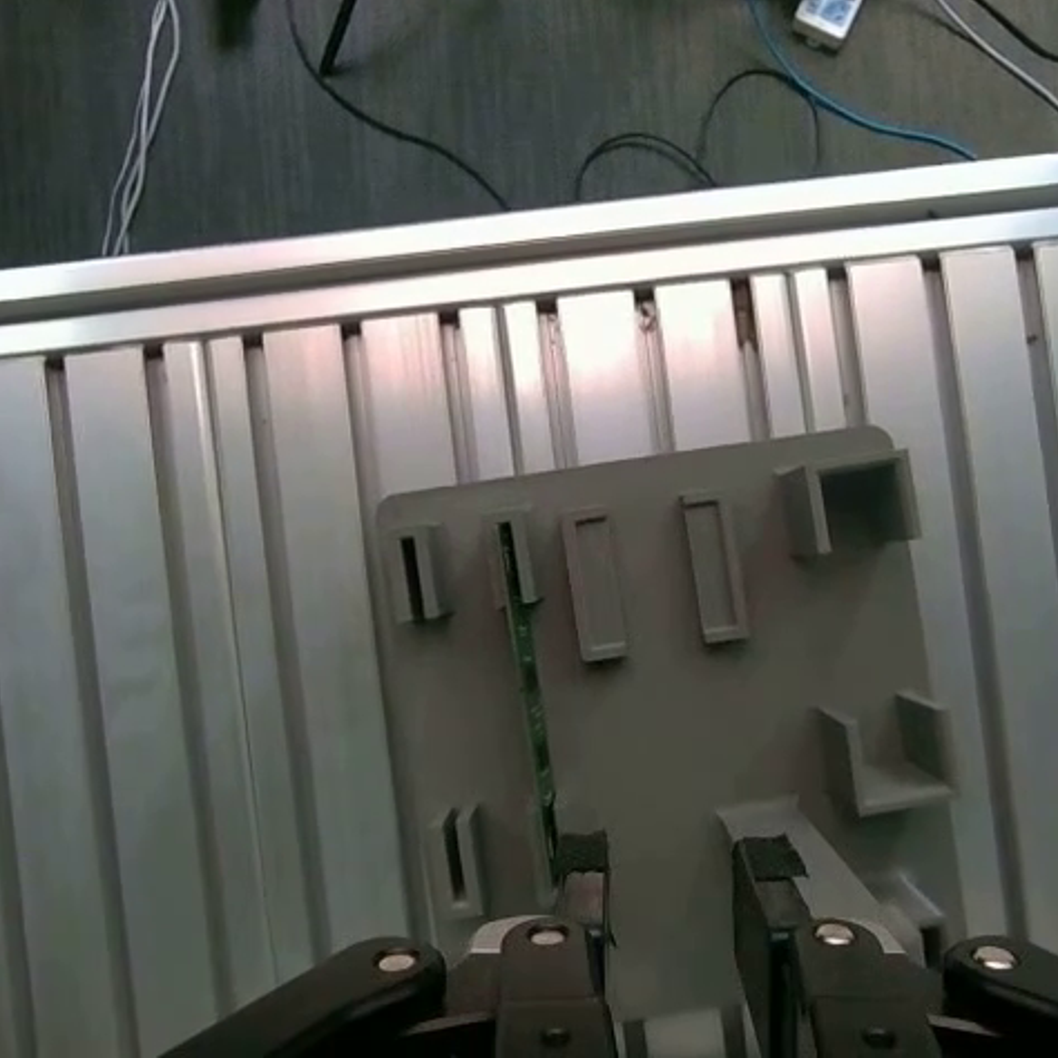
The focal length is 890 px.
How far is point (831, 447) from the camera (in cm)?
35.1
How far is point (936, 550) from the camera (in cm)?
35.7
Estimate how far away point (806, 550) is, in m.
0.326
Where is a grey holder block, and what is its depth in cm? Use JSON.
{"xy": [414, 550], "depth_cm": 32.9}
